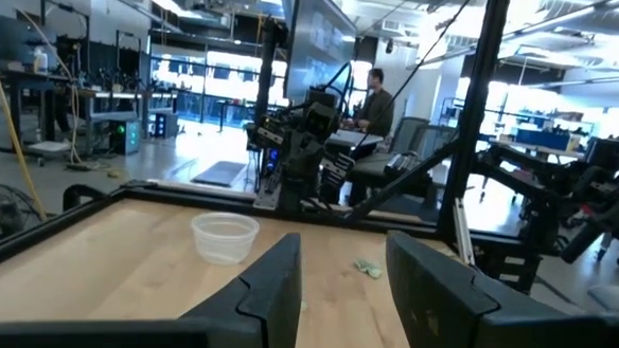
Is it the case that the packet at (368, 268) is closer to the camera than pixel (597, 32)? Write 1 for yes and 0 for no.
1
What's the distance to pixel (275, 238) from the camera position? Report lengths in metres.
approx. 0.651 m
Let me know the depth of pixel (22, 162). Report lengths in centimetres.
approx. 111.6 cm
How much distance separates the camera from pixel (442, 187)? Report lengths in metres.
approx. 1.069 m
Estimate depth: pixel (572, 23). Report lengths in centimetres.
approx. 416.9 cm
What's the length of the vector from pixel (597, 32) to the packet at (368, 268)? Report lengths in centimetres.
approx. 533.8 cm
